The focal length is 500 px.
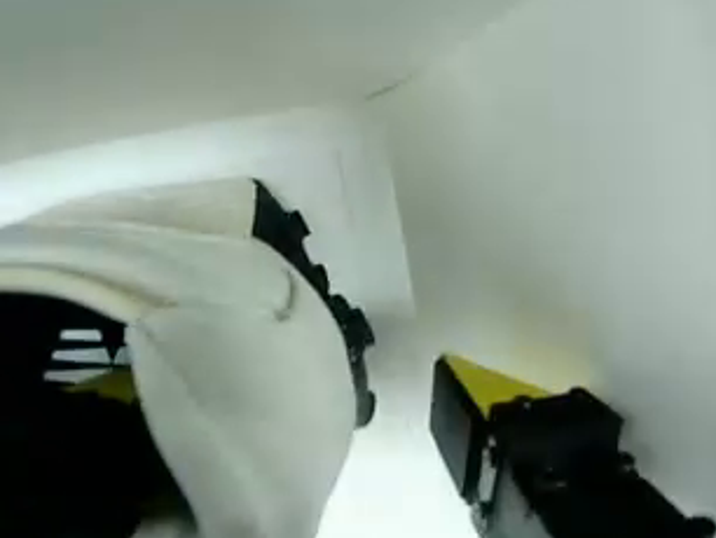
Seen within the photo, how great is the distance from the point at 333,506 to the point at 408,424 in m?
0.046

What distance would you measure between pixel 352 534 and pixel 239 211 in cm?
14.3

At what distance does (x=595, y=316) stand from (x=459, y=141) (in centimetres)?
5.7

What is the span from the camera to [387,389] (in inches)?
7.08

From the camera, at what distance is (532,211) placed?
0.313 ft

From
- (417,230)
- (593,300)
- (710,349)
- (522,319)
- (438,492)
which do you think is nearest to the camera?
(710,349)

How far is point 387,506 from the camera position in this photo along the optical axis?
0.621ft

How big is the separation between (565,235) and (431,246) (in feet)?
0.212

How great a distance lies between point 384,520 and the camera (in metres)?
0.190

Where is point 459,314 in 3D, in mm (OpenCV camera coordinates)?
(30, 14, 142)

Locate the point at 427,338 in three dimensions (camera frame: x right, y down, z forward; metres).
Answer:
(0.024, 0.024, 0.171)

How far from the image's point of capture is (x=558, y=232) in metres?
0.089

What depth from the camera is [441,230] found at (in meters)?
0.141

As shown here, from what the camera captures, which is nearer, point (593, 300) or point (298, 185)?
point (593, 300)

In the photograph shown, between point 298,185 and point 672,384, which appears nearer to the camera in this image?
point 672,384

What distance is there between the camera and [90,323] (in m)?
0.119

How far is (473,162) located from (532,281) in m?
0.033

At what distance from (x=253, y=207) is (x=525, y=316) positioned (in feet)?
0.269

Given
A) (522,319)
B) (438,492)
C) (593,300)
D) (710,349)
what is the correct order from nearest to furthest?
(710,349) < (593,300) < (522,319) < (438,492)

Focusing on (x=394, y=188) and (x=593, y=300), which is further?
(x=394, y=188)

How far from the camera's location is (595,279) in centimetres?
8.0

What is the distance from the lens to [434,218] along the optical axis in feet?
0.470

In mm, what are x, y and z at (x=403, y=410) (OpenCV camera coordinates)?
(18, 54, 183)
